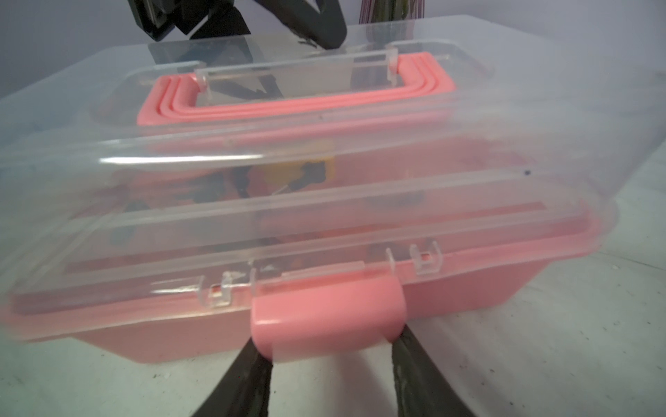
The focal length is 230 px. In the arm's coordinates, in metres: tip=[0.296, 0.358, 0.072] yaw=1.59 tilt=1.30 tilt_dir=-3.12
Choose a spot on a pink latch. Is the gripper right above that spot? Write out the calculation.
Pink latch: pixel (328, 317)
Spot straight below the gripper: (330, 338)
Gap right in the image ≈ 0.000 m
Gap up in the image ≈ -0.004 m
Image right, in the arm's axes = (cos(yaw), sin(yaw)) = (cos(1.59), sin(1.59)) = (-0.019, 1.000)
Image up, in the arm's axes = (-sin(yaw), cos(yaw)) = (-1.000, -0.019)
Move = gap right × image right + gap up × image up = 0.000 × (-0.019, 1.000) + (-0.004) × (-1.000, -0.019) = (0.004, 0.000) m
New position = tip + move = (0.296, 0.358) + (0.004, 0.000) = (0.300, 0.358) m
Length of the move = √(0.004² + 0.000²) = 0.004 m
Lined up (within 0.02 m)? 0.004 < 0.02, so yes
